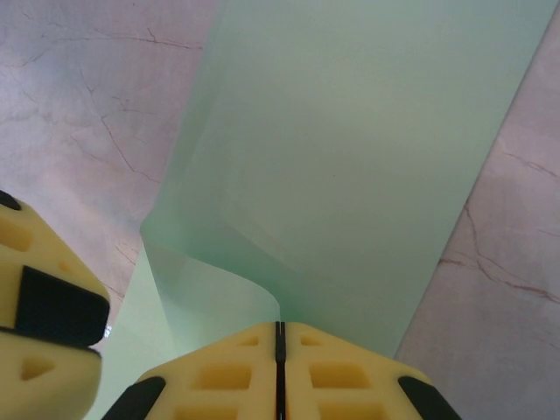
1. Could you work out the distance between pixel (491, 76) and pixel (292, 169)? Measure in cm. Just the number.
5.6
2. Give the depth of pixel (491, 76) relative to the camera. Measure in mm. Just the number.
83
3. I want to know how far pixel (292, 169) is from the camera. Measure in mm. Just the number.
106
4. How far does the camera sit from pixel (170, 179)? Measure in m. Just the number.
0.127
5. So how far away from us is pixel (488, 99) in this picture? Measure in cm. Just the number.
8.3
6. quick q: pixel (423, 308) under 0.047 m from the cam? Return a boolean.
false
